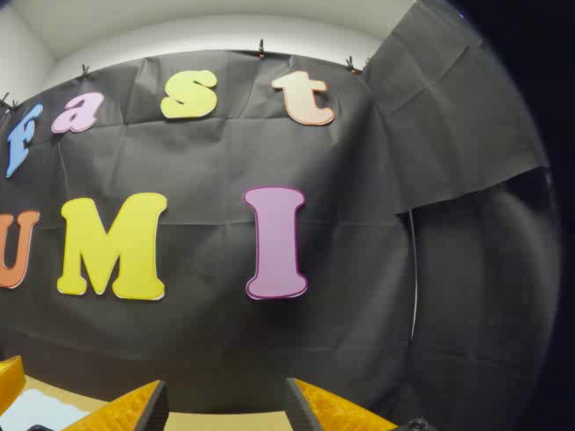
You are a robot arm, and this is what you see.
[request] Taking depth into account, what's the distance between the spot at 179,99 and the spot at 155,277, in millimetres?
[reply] It comes to 710 millimetres.
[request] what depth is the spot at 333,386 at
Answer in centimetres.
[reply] I'd say 73.6 centimetres.
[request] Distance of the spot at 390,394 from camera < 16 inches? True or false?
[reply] False.
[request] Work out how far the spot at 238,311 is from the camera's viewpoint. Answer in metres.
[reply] I'd say 0.748 metres.
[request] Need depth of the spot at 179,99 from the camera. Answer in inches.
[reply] Looks like 36.2 inches.
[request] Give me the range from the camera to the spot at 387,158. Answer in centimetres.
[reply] It's 96.9 centimetres away.
